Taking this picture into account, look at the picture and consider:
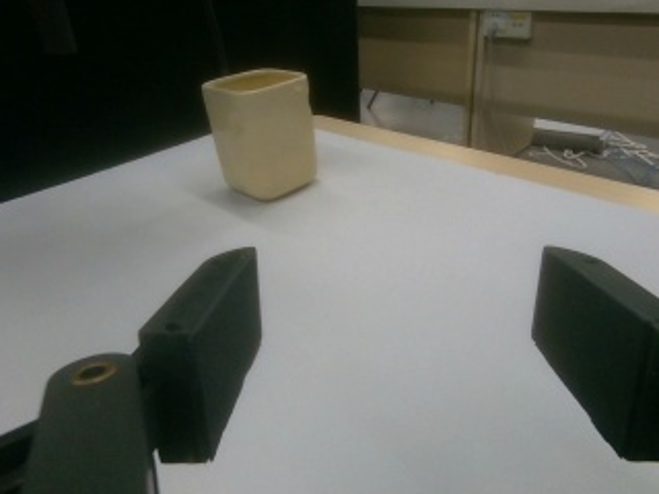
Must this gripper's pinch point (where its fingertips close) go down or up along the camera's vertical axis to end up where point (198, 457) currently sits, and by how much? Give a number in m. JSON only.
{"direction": "down", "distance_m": 0.028}

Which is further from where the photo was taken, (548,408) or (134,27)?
(134,27)

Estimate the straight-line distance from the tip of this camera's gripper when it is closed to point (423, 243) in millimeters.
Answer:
254

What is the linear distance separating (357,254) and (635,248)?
0.212 meters

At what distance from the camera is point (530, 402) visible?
22.4 centimetres

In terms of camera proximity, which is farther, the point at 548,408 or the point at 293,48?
the point at 293,48

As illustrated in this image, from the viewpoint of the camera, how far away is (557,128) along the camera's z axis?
6.724 feet

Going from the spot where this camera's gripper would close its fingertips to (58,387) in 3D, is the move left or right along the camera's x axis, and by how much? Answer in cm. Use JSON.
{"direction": "left", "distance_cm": 5.3}

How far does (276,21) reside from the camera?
1.015m

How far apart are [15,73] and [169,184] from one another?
12.79 inches

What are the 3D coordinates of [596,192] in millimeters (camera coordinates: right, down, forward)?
(272, -56, 438)

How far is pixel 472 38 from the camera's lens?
151.7 cm

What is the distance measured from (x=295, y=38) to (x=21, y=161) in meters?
0.669

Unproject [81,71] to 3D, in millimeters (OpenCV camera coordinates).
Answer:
(-367, -262, 685)

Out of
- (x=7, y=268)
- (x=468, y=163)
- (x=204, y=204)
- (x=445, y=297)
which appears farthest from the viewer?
(x=468, y=163)

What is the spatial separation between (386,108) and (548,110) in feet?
4.042

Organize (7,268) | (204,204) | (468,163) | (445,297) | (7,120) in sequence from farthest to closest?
(7,120), (468,163), (204,204), (7,268), (445,297)

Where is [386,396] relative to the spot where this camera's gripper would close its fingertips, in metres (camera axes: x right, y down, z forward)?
(0.015, 0.073, 0.126)

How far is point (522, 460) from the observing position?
20.0cm

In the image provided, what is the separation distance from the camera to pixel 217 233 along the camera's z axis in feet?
1.306

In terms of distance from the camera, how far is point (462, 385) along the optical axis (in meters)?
0.238

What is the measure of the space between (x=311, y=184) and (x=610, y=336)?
0.409 metres

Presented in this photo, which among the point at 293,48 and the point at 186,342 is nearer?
the point at 186,342

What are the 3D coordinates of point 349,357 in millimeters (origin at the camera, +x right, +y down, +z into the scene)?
(12, 65, 263)

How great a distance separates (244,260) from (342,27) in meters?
1.276

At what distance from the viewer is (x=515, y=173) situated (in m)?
0.482

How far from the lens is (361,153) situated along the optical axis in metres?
0.529
